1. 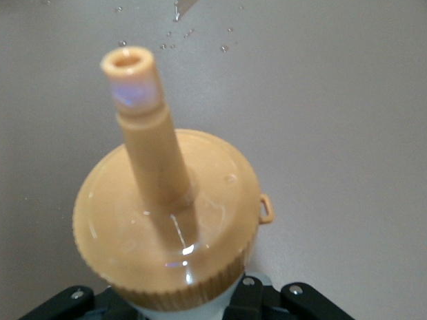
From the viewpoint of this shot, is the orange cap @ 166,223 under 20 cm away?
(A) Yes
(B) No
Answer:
(A)
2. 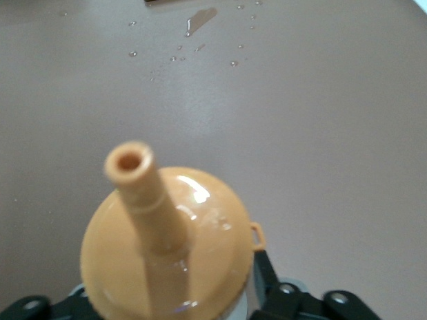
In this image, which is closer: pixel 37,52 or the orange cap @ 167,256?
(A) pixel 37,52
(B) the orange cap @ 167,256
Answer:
(B)
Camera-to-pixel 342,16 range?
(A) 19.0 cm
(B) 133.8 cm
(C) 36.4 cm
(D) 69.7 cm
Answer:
(C)
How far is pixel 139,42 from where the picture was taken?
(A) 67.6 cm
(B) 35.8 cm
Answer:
(B)
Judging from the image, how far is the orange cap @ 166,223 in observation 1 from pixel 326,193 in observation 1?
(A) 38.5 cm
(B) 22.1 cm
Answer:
(B)
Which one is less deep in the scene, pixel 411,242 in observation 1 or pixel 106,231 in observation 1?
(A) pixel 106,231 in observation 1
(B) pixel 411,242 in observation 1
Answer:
(A)
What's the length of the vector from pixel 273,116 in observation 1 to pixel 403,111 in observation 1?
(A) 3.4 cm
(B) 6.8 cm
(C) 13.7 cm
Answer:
(C)
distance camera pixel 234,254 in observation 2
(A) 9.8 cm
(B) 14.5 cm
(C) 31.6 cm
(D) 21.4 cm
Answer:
(A)
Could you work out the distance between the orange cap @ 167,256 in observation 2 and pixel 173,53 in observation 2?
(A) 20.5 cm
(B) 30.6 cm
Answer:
(B)
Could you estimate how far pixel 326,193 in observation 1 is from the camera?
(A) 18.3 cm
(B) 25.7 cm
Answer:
(B)
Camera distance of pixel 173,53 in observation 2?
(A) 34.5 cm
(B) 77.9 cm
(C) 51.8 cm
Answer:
(A)
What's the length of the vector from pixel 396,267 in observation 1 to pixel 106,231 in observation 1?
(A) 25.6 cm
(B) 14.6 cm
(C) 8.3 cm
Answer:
(A)
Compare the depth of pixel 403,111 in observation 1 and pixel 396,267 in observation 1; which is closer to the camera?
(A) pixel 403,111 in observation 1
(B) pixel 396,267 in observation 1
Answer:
(B)
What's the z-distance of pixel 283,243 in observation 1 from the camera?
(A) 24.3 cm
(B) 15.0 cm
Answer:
(A)
